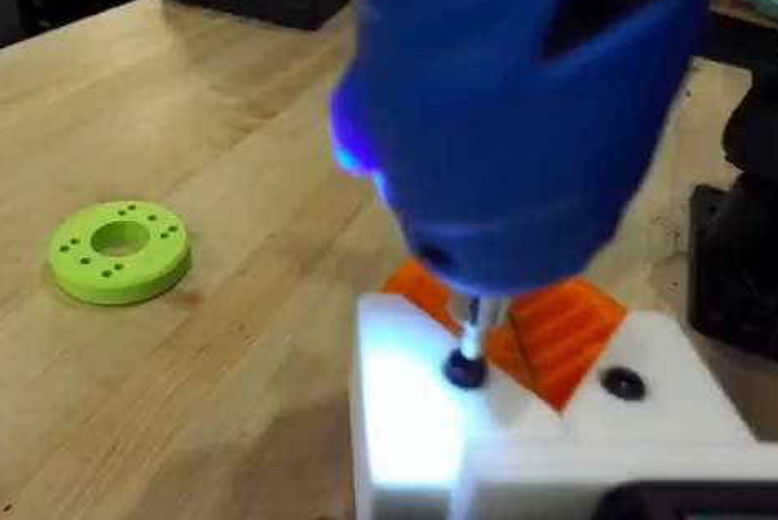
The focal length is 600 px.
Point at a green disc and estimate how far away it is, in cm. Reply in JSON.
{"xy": [120, 248], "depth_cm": 41.5}
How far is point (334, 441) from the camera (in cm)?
32.2
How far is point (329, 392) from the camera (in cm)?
34.6
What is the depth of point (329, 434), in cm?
32.5
